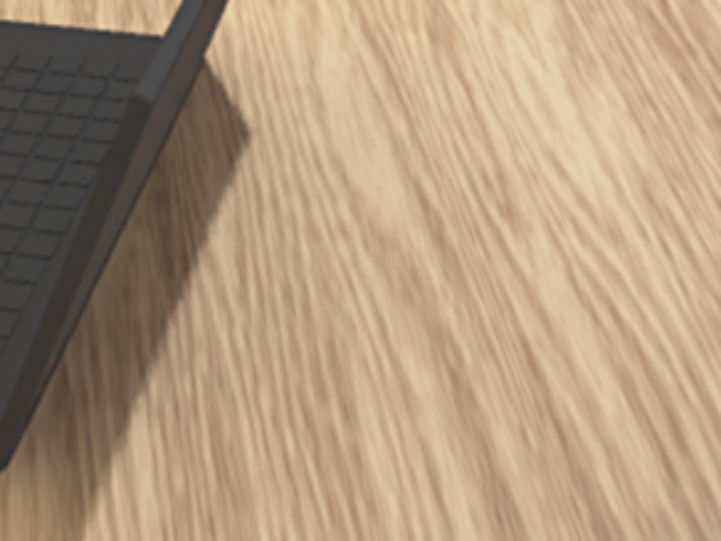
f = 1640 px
Q1. How far into the scene is point (x=692, y=114), counting from the camera?
A1. Somewhere near 87.0 cm.

Q2. Which of point (x=95, y=208) and point (x=119, y=361) is at the front, depth-wise?
A2. I'd say point (x=95, y=208).

Q3. Say the depth of point (x=297, y=334).
A3. It's about 73.5 cm away.

Q4. In this picture, how far from the camera is point (x=62, y=43)?
A4. Roughly 90.3 cm.

Q5. i need the depth for point (x=282, y=517)
A5. Looks like 65.0 cm.

Q6. Estimate how far point (x=62, y=43) lies from point (x=517, y=260) in the physical scene.
A6. ~29.6 cm

